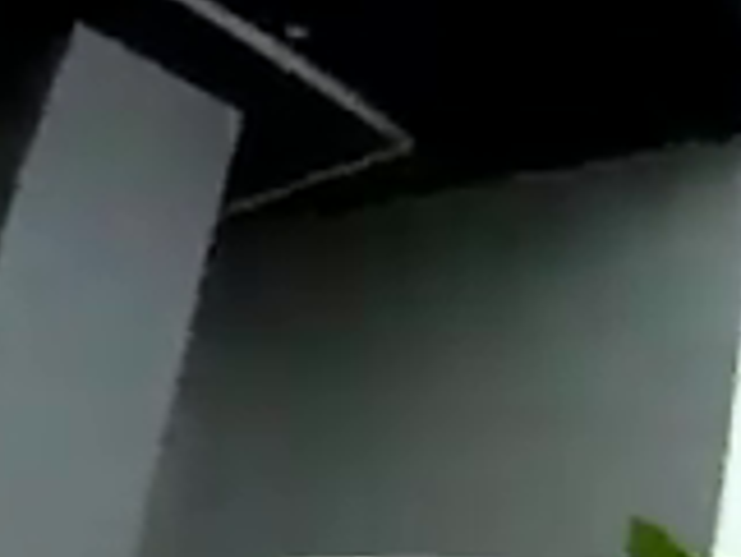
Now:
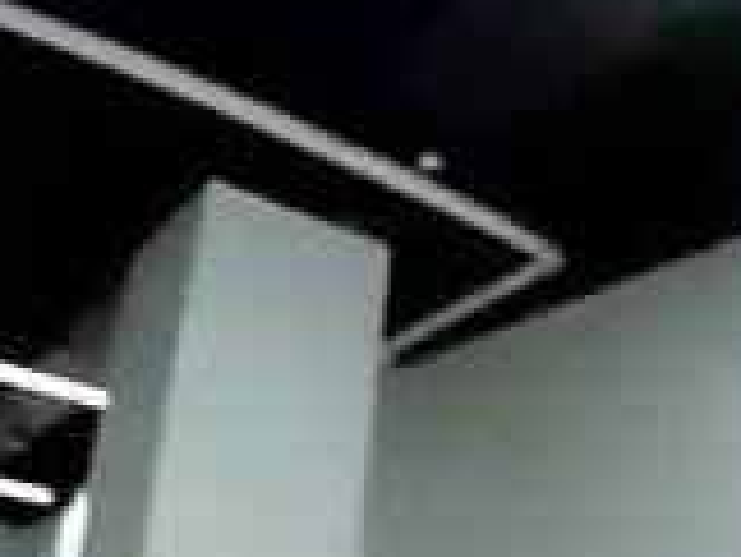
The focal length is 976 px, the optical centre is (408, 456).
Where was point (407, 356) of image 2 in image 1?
[242, 222]
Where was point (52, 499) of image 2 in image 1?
out of view
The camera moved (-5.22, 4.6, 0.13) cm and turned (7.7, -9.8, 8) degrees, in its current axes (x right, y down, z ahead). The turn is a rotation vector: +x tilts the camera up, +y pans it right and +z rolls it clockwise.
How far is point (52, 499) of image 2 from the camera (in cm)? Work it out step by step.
Match in image 1: out of view, so can't triangulate
Estimated depth ≈ 470.1 cm
